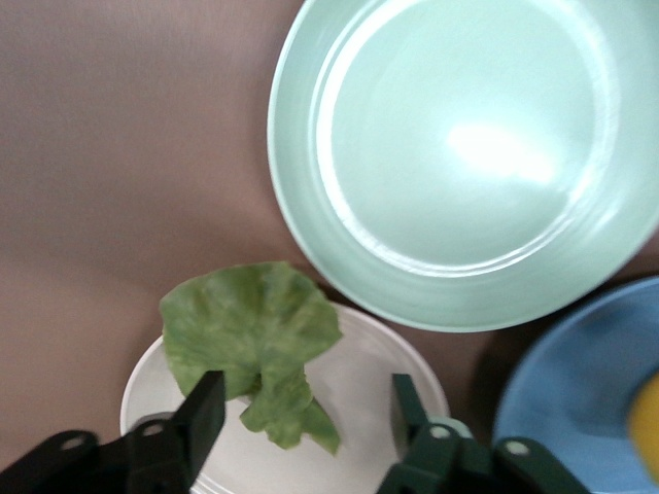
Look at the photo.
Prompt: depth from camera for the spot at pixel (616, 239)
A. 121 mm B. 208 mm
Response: B

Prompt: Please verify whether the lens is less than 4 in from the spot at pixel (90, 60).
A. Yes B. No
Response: B

